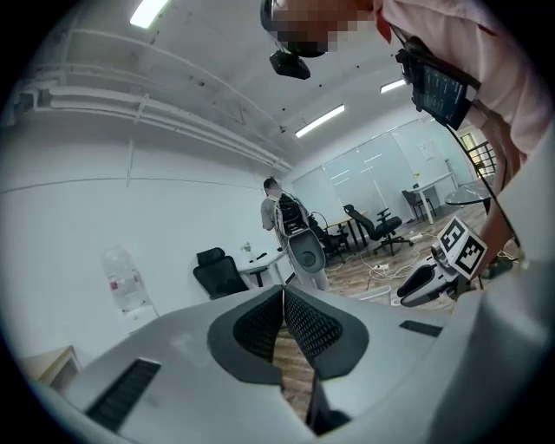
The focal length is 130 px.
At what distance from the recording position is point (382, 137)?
265.7cm

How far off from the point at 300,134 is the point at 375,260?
2.965 metres

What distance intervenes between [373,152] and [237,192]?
11.821 feet

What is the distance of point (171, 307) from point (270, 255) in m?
1.422

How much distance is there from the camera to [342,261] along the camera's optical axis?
2484mm

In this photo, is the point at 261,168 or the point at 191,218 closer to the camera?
the point at 191,218

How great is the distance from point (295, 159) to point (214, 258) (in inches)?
150.99

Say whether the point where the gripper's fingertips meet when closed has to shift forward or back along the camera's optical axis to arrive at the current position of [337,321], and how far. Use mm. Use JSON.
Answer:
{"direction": "back", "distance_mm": 53}

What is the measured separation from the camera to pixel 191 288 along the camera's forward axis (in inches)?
44.79

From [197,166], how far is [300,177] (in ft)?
9.902

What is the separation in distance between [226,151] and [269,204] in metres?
2.017

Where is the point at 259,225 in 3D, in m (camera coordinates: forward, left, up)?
(2.506, 0.399, -0.066)

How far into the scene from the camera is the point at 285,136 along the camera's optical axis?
135.90 inches

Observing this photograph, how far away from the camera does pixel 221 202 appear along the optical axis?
6.394 feet

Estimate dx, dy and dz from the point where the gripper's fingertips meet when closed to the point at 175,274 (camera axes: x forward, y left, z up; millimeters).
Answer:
(958, 1068, -483)

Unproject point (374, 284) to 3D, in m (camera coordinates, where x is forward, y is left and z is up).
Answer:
(1.371, -1.196, -0.810)

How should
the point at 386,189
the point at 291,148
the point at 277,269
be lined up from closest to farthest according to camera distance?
1. the point at 277,269
2. the point at 386,189
3. the point at 291,148

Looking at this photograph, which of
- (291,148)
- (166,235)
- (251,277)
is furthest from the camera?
(291,148)

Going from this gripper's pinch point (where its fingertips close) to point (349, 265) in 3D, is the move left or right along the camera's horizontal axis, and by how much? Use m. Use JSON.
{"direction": "right", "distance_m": 1.274}

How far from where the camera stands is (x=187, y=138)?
175.4 cm

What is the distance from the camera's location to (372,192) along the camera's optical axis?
301.5cm

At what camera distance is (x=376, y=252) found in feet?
7.016

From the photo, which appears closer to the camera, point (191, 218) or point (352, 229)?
point (191, 218)

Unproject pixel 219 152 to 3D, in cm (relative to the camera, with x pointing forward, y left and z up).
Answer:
(233.2, 122.2, 140.5)

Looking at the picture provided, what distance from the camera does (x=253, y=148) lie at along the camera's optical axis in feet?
7.821

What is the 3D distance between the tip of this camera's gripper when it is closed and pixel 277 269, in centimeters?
235.4

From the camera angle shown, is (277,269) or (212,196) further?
(277,269)
